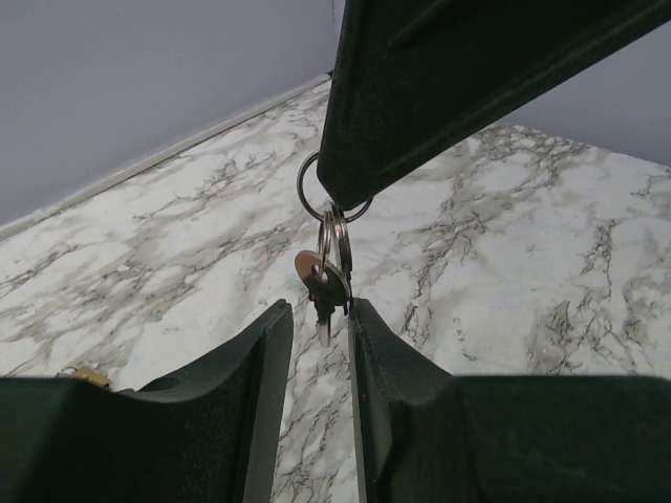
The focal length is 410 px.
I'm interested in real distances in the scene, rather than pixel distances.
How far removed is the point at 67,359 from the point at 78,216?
207 mm

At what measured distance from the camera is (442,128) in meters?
0.086

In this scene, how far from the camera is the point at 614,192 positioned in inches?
18.36

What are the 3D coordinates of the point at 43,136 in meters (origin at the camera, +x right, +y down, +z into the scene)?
(-0.341, -0.139, 0.469)

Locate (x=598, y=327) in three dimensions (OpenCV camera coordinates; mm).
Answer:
(211, 57, 332)

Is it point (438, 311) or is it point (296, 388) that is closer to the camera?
point (296, 388)

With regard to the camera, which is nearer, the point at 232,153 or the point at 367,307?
the point at 367,307

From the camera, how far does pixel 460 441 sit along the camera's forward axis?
32mm

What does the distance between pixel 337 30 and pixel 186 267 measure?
1.912ft

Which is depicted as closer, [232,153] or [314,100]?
[232,153]

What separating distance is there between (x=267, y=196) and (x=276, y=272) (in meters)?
0.127

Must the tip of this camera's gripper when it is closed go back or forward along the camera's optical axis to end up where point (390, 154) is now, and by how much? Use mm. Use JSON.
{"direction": "back", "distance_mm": 58}

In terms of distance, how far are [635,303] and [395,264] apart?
20.8 centimetres

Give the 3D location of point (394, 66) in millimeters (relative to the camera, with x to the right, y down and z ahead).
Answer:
(11, -39, 83)

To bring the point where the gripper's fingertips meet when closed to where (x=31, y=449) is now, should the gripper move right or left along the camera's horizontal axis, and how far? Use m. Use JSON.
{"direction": "left", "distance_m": 0.016}

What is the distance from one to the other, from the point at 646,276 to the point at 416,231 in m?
0.212

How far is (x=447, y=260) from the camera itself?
39.4 centimetres

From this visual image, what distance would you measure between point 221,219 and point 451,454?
17.42 inches

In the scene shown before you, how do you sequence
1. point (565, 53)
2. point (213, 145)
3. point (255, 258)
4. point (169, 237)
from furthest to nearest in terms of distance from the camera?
point (213, 145)
point (169, 237)
point (255, 258)
point (565, 53)

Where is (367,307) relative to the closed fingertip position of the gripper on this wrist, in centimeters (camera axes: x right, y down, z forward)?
(1.6, -0.2, -1.7)

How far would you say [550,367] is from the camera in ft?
1.008

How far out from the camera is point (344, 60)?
0.085m

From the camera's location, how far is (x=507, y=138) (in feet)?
1.853

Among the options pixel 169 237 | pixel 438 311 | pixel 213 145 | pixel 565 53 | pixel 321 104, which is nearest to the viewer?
pixel 565 53

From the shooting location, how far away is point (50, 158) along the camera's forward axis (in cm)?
48.4

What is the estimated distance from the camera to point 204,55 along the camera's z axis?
0.580 m

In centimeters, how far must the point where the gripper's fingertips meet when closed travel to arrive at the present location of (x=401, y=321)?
20.5
